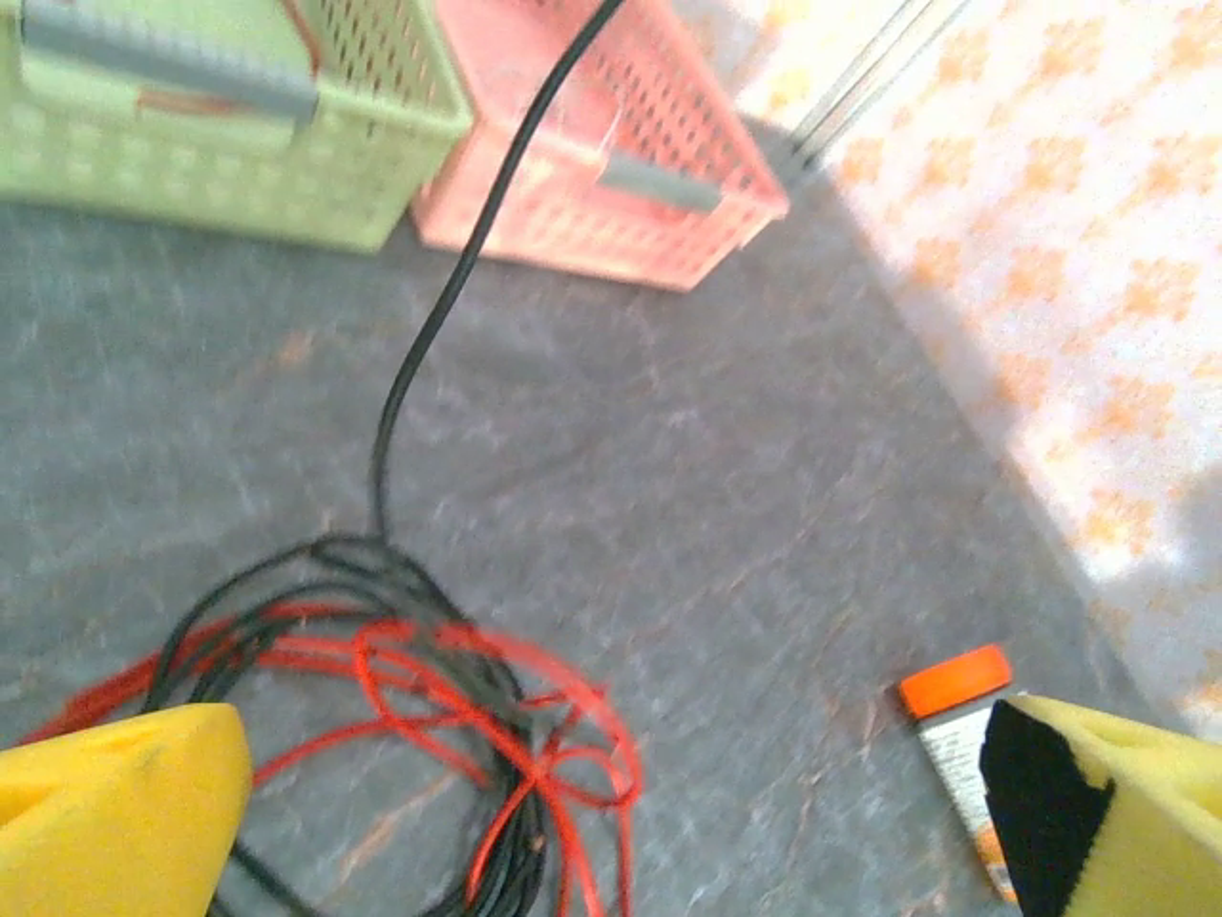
1. real length of the orange-edged label near column 978, row 673 in inches?
2.1
2. Can you tell how far the orange-edged label near column 978, row 673 is from the camera in inches?
14.0
3. Jaw opening for the orange-edged label near column 978, row 673 in inches?
0.8
